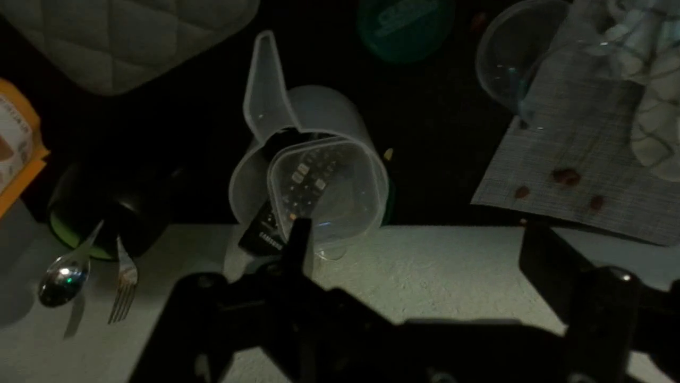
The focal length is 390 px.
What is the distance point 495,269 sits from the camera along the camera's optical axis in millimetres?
456

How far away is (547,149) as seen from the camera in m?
0.436

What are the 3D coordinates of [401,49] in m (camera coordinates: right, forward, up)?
(0.055, 0.364, 0.134)

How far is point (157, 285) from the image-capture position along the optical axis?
426mm

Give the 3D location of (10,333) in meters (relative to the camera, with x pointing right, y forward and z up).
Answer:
(-0.323, 0.380, -0.136)

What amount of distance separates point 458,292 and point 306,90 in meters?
0.270

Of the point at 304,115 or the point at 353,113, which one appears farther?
the point at 353,113

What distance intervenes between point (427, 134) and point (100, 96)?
1.102ft

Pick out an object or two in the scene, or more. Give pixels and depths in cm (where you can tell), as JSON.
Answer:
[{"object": "black remote", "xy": [264, 232], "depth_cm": 32.3}, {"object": "dark cup", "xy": [143, 217], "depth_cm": 35.1}, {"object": "clear bowl", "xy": [350, 196]}, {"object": "silver fork", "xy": [126, 276], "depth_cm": 37.3}, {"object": "see-through glass", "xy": [507, 67]}]

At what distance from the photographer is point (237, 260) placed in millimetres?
459

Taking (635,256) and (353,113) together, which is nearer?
(353,113)

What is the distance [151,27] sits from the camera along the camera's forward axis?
0.332 metres

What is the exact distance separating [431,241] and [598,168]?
20.8 cm

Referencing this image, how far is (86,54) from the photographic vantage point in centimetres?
34.5

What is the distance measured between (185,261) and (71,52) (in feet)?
0.780

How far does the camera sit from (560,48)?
36.6 cm

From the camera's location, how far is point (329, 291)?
0.098 m

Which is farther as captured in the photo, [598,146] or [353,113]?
[598,146]
